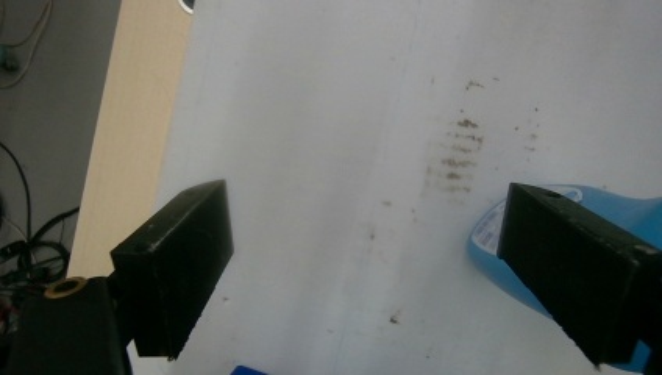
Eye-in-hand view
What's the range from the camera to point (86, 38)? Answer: 107.2 cm
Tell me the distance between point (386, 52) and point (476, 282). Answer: 21.1 cm
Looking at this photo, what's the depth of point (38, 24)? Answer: 109.3 cm
